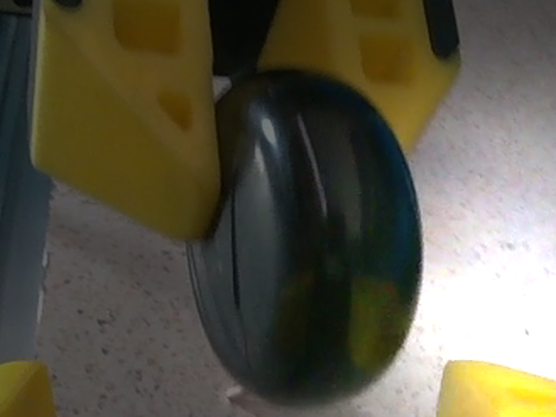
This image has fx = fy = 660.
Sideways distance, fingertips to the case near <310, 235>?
0.8 cm to the right
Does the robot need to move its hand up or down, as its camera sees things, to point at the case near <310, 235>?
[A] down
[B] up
[B]
